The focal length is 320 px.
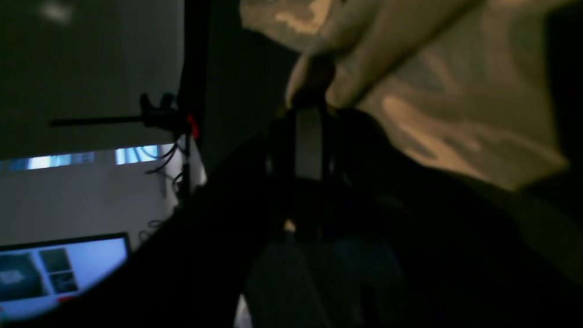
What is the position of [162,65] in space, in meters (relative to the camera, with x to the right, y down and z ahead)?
(-0.250, -0.193, 0.619)

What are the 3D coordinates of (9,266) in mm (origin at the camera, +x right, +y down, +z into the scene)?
(-652, 238, 759)

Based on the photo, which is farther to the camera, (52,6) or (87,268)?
(87,268)

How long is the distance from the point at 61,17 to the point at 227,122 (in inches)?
14.80

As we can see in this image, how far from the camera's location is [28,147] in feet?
2.122

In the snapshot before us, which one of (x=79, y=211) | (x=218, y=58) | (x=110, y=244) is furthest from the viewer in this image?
(x=79, y=211)

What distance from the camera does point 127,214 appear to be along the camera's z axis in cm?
181.0

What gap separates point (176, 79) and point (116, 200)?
1.521m

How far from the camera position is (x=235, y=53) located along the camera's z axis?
311mm

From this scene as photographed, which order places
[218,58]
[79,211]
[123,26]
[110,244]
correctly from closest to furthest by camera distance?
[218,58], [123,26], [110,244], [79,211]

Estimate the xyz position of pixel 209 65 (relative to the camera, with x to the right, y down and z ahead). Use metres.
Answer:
(-0.111, -0.134, 0.431)

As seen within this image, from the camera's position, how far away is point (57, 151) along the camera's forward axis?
672 millimetres

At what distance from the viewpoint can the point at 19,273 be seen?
2.548ft

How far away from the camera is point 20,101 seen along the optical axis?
1.912ft

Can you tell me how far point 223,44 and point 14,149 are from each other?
56.0cm

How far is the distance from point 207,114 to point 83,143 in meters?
0.366

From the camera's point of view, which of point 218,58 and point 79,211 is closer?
point 218,58

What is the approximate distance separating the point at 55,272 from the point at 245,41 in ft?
2.775

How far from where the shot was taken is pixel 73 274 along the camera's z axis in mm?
829

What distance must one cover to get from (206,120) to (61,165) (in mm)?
2071

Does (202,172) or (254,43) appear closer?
(254,43)

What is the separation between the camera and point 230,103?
35.5 centimetres

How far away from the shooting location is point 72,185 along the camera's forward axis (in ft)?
6.409
